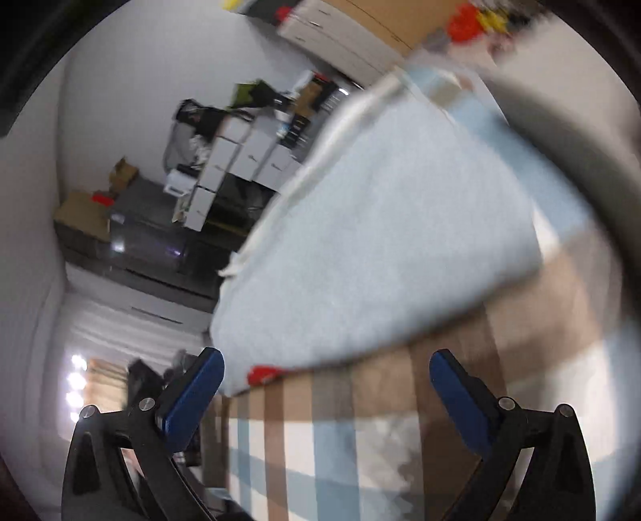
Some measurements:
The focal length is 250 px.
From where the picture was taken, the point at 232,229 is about 181.1 cm away.
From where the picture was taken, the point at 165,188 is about 131.6 cm away.
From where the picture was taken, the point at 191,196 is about 142.5 cm away.
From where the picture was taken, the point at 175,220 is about 159.6 cm away.
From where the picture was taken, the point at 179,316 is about 263.0 cm away.
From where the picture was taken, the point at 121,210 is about 131.9 cm away.
